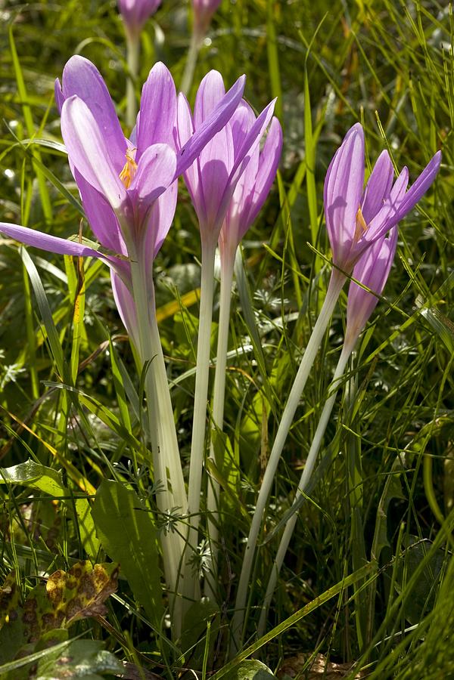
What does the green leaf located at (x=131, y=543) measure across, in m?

about 0.018 meters

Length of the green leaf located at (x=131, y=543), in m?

about 0.054 meters

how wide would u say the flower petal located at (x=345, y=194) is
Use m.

about 0.012 meters

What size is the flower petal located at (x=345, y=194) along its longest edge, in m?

about 0.048 meters

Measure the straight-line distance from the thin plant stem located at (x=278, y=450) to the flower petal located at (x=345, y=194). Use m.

about 0.091 meters

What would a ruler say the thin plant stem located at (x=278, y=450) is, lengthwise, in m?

about 0.136 meters

